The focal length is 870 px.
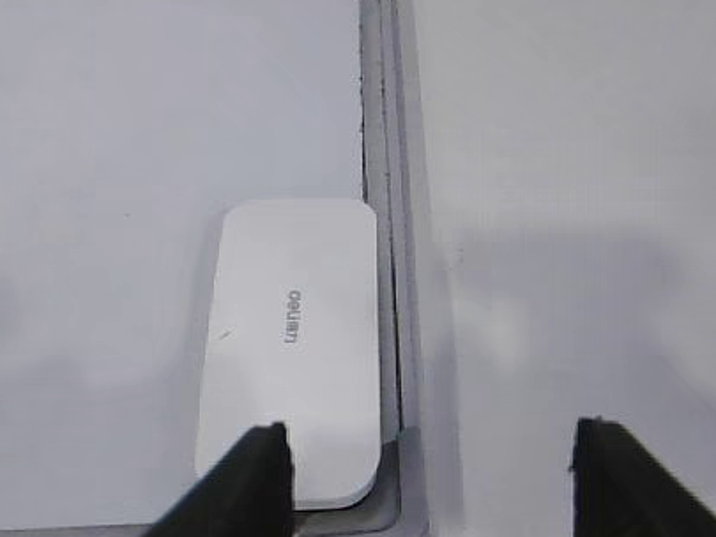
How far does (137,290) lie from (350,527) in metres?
0.140

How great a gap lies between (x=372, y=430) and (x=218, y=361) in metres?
0.059

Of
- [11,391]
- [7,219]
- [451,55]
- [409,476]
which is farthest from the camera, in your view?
[451,55]

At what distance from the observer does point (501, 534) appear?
0.989 feet

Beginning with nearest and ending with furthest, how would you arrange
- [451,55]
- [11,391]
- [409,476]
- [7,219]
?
1. [409,476]
2. [11,391]
3. [7,219]
4. [451,55]

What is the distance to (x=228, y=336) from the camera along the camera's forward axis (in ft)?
1.021

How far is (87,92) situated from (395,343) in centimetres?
20.7

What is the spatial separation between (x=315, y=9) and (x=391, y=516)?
292 mm

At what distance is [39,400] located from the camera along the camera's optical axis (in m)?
0.337

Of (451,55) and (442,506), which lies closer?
(442,506)

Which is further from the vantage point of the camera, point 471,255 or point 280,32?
point 280,32

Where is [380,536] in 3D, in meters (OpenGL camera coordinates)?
(0.008, -0.088, -0.284)

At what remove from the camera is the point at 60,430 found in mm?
329

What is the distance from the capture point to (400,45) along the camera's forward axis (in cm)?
46.3

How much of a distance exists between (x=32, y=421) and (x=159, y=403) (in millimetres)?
45

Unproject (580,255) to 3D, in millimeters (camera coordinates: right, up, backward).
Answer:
(98, 6, -376)

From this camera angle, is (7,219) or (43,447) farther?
(7,219)

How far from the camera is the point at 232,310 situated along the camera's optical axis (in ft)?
1.047

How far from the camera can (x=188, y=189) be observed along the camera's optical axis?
1.311ft

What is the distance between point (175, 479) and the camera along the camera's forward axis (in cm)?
31.5

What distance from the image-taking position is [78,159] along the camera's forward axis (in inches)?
16.23

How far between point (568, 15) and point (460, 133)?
113mm

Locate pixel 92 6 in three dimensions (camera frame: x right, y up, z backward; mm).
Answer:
(-139, 138, -481)
